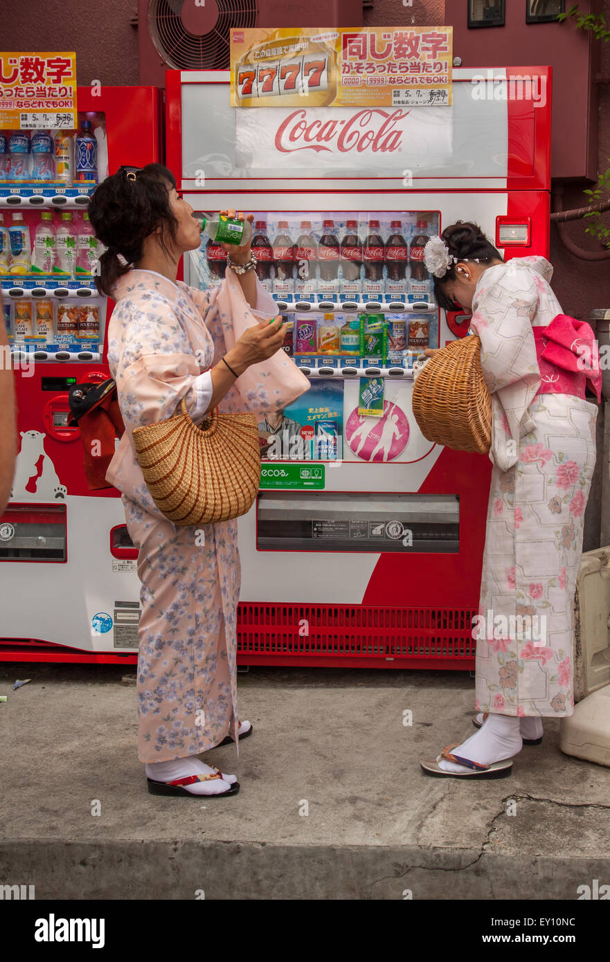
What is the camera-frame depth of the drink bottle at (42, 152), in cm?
360.9
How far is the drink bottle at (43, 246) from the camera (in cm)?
366.2
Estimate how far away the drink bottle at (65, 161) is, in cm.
359.6
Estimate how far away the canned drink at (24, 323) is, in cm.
371.7
